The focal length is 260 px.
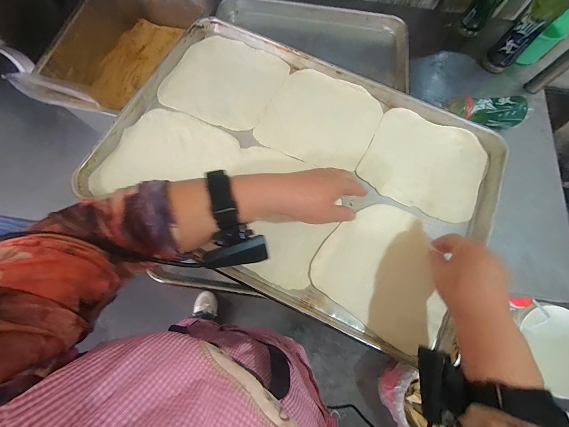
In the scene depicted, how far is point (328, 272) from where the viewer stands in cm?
38.2

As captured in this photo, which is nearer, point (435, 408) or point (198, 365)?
point (198, 365)

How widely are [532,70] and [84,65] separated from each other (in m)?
1.117

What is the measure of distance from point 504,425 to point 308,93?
19.29 inches

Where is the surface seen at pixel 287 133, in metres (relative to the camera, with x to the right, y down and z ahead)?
(0.005, -0.140, 0.448)

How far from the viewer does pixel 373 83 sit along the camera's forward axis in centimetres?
45.9

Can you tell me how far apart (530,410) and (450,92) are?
69.4 cm

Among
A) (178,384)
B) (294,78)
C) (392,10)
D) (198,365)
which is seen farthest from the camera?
(392,10)

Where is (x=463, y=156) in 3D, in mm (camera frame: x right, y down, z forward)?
(313, -99, 447)

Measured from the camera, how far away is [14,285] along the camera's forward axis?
0.181 meters

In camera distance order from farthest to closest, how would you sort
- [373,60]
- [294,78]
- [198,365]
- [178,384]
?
[373,60] > [294,78] > [198,365] > [178,384]

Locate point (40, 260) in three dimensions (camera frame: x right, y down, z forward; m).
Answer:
(-0.189, 0.037, 0.199)

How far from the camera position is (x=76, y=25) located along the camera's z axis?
52.1cm

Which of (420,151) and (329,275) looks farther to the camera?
(420,151)

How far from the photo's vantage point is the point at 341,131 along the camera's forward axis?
45.2 cm

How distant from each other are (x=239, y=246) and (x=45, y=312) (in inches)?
6.31

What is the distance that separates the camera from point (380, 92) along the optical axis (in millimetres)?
460

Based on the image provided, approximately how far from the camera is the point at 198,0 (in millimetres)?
582

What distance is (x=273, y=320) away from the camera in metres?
1.278

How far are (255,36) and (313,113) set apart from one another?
0.604 feet

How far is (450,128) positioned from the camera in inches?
18.05

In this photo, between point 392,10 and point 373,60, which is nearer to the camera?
point 373,60

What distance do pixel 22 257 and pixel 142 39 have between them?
0.647m
